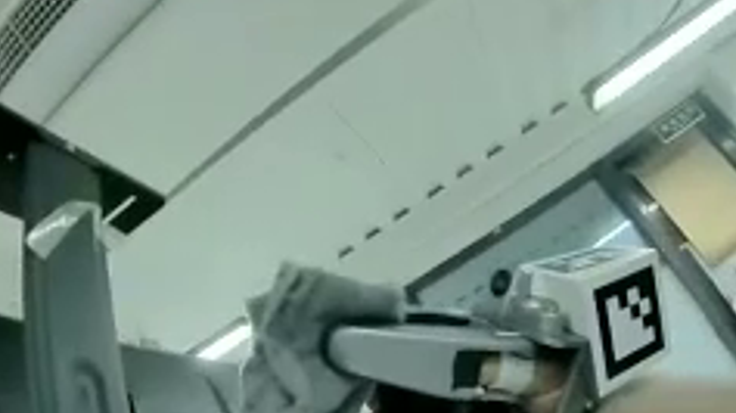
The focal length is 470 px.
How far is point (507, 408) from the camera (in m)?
0.247
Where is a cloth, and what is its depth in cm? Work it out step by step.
Location: (293, 392)
Edge pixels: (247, 361), (360, 404)
Apparent size = √((360 - 247)² + (404 - 361)²) = 121 px
Actual size ≈ 6.0 cm
Distance from the camera = focal length × actual size / apparent size = 470 × 6.0 / 121 = 23.3 cm
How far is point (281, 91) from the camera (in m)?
1.461
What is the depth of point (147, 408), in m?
0.441
